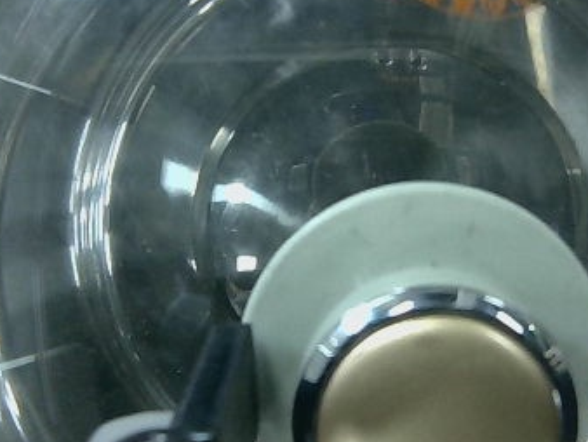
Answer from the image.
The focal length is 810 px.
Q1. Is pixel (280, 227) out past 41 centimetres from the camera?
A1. no

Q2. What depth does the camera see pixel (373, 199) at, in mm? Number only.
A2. 142

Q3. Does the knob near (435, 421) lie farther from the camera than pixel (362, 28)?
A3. no

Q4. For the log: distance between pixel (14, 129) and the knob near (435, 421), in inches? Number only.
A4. 4.6

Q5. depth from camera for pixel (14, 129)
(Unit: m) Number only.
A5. 0.187

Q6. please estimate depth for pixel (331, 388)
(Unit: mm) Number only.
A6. 126

